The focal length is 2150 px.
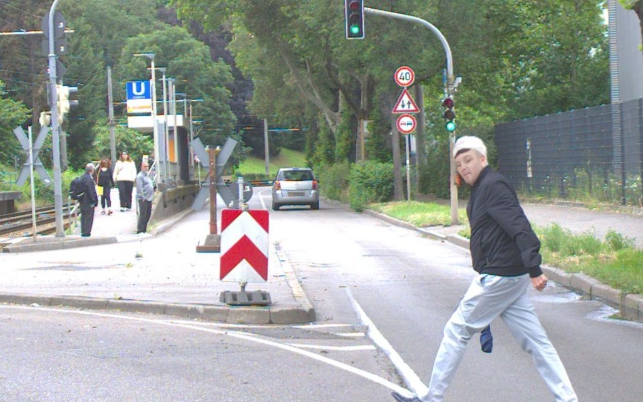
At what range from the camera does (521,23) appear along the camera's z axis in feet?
254

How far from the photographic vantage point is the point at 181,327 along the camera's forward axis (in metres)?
20.6

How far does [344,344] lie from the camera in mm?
19039

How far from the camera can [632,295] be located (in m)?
25.1

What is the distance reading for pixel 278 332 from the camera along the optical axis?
66.3 feet

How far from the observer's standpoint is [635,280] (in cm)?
2540

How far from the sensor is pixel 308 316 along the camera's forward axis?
839 inches

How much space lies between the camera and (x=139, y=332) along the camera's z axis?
19.8 m

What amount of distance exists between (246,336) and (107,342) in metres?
1.37

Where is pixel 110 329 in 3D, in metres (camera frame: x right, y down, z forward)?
(-2.01, 1.21, 20.40)

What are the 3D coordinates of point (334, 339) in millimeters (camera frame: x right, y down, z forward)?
(112, 1251, 19500)

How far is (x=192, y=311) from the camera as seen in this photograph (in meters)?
22.0

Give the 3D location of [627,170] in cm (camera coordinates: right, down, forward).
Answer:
(753, -74, 5299)
